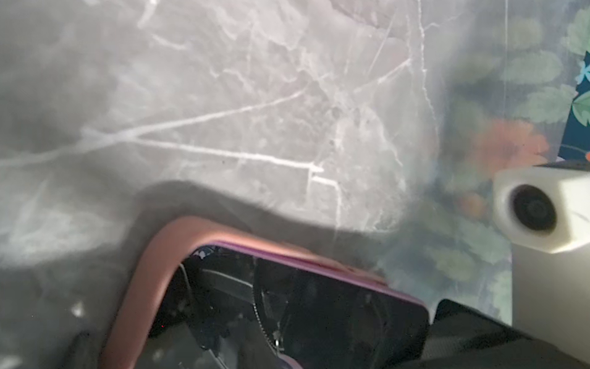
Say the depth of the spot at pixel x=277, y=326. Answer in metres. Digits only.

0.137

Estimate how far from the lens the spot at pixel x=432, y=7 is. Answer in metres. Digits only.

0.207

What distance separates the spot at pixel x=154, y=131 from the camera, in metres? Digits only.

0.092

Tell me the distance between the spot at pixel x=277, y=326 and the spot at pixel x=432, y=7. Answer in metres. Digits only.

0.152

Order the spot at pixel x=303, y=363 and the spot at pixel x=296, y=10 by distance to the camera: which is closest?

spot at pixel x=296, y=10

Compare the depth of the spot at pixel x=226, y=130 and the spot at pixel x=107, y=197. Which is farther?

spot at pixel x=226, y=130

